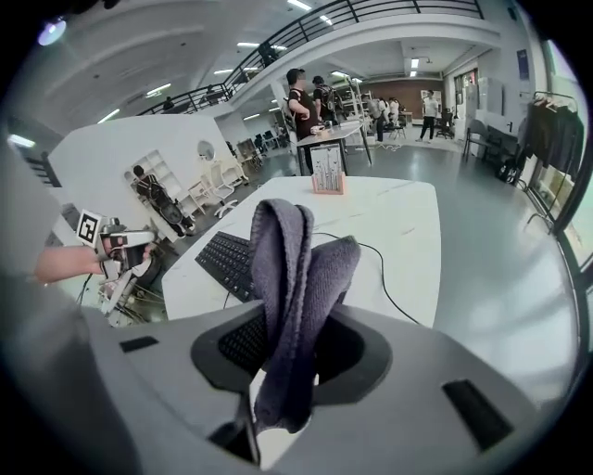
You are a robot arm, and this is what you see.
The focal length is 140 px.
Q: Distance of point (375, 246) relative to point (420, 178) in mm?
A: 2158mm.
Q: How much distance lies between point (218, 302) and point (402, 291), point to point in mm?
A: 350mm.
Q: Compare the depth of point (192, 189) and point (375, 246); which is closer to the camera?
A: Point (375, 246).
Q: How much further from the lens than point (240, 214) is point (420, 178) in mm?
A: 944mm.
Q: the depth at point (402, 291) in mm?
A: 170mm.
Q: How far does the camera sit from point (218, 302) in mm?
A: 264mm.
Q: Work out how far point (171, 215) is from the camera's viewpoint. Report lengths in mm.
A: 2162mm.
